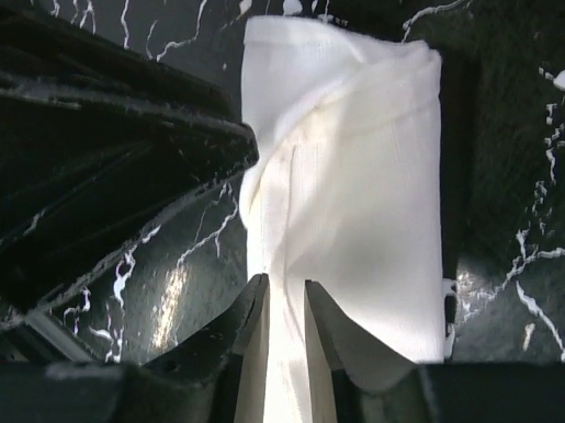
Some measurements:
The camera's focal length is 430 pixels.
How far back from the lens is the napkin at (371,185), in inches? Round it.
6
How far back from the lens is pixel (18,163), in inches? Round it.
4
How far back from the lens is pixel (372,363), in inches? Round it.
3
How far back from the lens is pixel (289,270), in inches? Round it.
7
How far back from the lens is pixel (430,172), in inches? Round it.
6
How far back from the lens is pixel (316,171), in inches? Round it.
6
